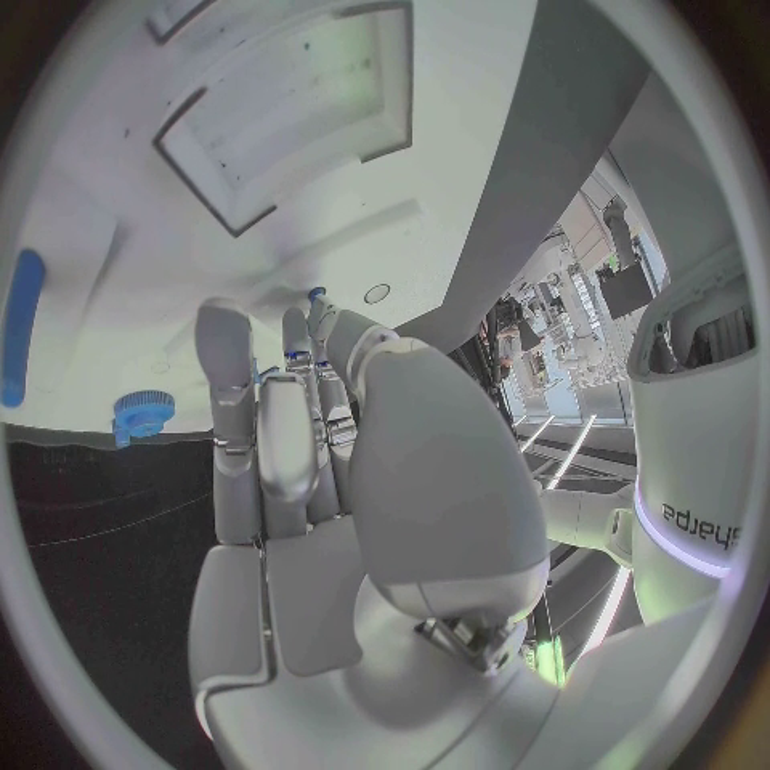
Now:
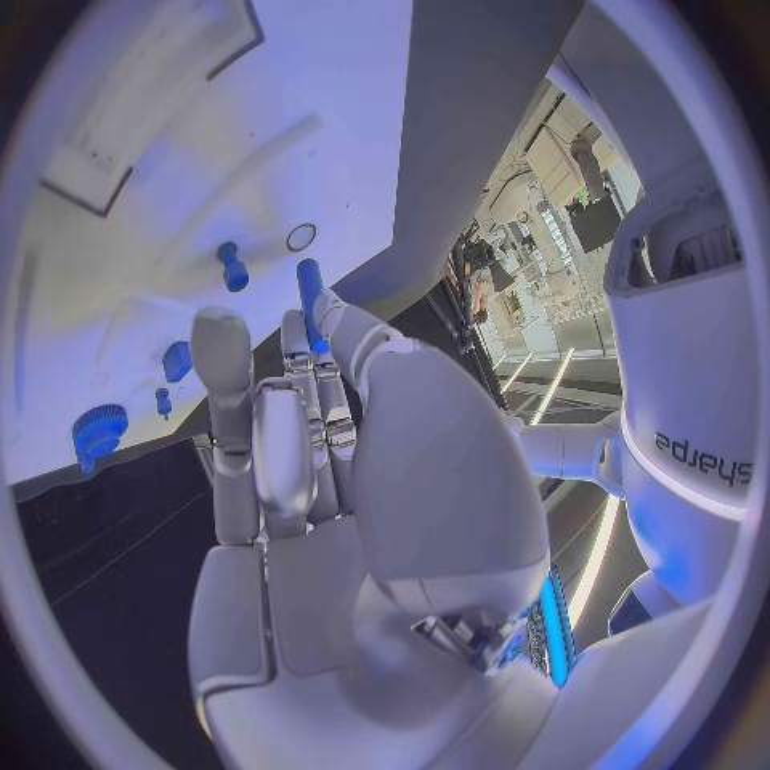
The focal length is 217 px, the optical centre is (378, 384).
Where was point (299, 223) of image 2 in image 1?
[378, 283]
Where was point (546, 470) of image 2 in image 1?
[560, 535]
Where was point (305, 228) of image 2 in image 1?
[382, 287]
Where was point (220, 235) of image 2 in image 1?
[315, 279]
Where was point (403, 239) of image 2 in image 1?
[451, 301]
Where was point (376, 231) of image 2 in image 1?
[432, 294]
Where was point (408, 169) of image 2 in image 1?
[470, 248]
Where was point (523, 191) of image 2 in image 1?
[555, 253]
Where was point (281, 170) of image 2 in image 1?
[379, 239]
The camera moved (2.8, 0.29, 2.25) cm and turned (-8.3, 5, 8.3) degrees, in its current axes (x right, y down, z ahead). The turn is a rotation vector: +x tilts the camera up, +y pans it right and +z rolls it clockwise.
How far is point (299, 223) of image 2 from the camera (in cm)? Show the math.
Same point in image 1: (378, 283)
Lens distortion: too large to triangulate
Estimated depth ~ 12.3 cm
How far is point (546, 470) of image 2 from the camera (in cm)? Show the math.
Same point in image 1: (560, 535)
Lens distortion: too large to triangulate
Estimated depth ~ 33.8 cm
